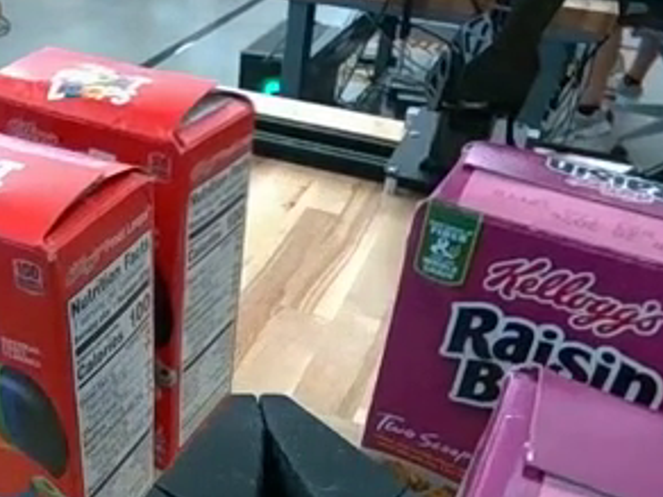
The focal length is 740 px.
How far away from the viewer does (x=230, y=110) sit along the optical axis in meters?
0.209

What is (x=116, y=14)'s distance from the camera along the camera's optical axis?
13.647ft

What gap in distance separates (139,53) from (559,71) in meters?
2.370

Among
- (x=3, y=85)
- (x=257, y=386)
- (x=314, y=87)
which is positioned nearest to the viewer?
(x=3, y=85)

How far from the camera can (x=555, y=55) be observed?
181.5cm

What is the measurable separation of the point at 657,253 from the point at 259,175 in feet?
2.132

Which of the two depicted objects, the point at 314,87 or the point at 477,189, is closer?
the point at 477,189

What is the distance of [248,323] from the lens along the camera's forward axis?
56.6 cm

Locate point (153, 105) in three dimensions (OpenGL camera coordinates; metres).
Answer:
(-0.048, 0.039, -0.196)

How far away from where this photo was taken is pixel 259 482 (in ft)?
0.252

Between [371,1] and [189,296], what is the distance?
1708 mm

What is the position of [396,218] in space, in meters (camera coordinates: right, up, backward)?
(0.059, 0.028, -0.748)

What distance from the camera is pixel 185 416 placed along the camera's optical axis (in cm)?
23.7

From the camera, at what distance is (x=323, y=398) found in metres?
0.506

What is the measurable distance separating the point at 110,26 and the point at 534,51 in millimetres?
3711

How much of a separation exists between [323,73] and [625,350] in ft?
6.699

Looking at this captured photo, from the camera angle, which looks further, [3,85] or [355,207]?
[355,207]

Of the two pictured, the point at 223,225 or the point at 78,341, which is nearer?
the point at 78,341

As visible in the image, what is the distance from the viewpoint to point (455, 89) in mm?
753

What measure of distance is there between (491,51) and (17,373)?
618 mm

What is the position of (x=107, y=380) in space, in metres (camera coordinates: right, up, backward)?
(-0.054, -0.032, -0.171)

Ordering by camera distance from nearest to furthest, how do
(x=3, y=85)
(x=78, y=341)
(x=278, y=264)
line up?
(x=78, y=341) → (x=3, y=85) → (x=278, y=264)

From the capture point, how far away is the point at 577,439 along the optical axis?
10.1 centimetres
